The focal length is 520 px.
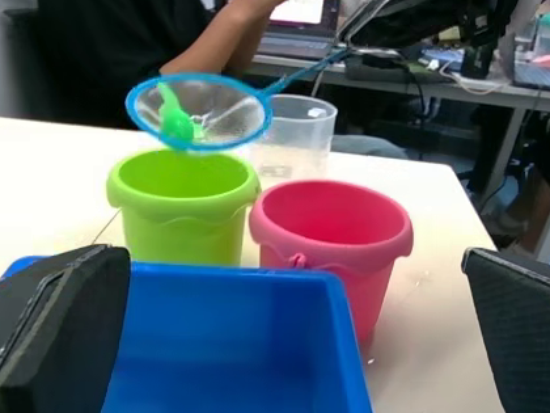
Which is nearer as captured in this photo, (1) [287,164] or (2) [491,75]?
(1) [287,164]

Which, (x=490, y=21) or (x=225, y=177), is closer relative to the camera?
(x=490, y=21)

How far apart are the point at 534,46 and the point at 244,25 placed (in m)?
0.960

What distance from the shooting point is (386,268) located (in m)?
0.333

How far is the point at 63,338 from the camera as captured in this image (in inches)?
2.57

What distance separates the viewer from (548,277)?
0.076m

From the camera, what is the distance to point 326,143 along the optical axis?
54.7cm

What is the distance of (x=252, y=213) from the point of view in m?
0.349

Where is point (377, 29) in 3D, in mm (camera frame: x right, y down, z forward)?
(65, -112, 334)

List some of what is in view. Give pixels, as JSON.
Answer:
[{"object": "clear cup", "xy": [292, 138]}]

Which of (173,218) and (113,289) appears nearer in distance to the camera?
(113,289)

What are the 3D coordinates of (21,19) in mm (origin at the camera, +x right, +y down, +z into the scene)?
(-449, -330, 928)

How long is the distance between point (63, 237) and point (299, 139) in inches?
9.80

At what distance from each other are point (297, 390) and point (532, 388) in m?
0.243

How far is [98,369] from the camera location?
80 millimetres

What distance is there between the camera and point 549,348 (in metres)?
0.072

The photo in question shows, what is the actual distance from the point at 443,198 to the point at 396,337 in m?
0.269

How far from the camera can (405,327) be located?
1.265ft
